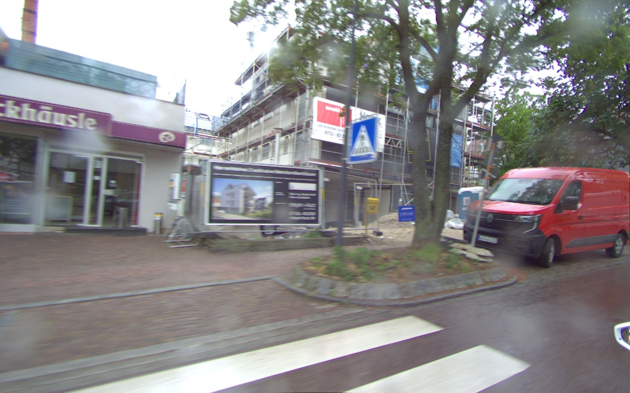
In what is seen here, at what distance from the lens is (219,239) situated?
784 centimetres

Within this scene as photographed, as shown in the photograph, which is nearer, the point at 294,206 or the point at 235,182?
the point at 235,182

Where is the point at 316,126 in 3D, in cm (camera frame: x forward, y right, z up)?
(1570, -3, 339)

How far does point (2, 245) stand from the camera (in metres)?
6.93

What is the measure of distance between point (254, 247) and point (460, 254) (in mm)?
4794

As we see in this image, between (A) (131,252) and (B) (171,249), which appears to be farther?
(B) (171,249)

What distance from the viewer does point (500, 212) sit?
7870mm

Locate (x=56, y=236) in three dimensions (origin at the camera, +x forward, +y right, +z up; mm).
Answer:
(8234, -6646, -918)

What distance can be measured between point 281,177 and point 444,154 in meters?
4.34

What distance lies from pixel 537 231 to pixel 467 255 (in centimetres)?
204

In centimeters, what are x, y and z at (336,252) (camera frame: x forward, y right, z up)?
(582, 34, -94)

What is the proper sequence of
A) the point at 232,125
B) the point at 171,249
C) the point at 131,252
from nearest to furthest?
the point at 131,252 → the point at 171,249 → the point at 232,125

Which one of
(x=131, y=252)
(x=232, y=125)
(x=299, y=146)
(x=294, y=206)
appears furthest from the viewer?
(x=232, y=125)

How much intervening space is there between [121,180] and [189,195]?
372 cm

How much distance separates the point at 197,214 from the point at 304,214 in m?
3.19

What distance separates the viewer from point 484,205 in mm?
8244

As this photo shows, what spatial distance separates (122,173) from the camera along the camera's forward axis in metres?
12.7

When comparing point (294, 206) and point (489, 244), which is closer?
point (489, 244)

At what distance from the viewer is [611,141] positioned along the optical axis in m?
15.4

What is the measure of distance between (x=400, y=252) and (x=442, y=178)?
248 cm

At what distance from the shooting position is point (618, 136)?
14.1 m

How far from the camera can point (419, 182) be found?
7396mm

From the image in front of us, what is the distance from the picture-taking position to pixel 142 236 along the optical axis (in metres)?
9.32
